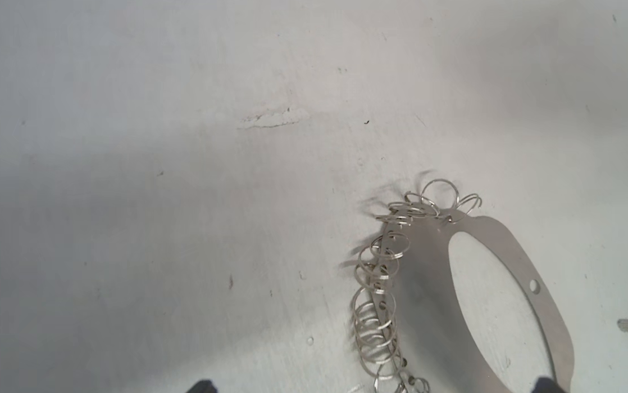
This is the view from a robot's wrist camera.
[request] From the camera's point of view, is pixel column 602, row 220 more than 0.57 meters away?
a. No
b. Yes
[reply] a.
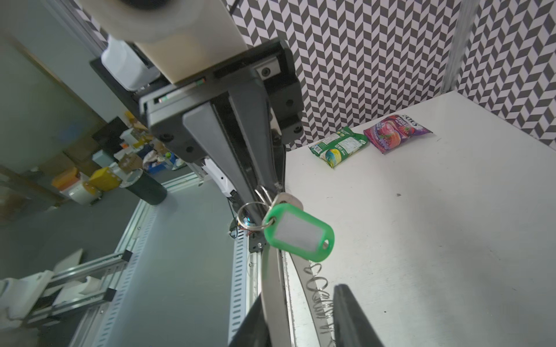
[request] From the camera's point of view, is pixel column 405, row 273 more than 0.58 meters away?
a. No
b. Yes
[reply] a.
